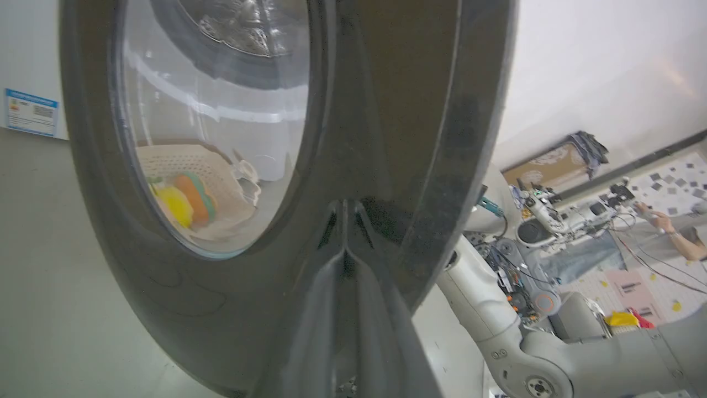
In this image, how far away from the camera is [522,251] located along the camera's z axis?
5.498 feet

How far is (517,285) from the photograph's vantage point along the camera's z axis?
1.67 meters
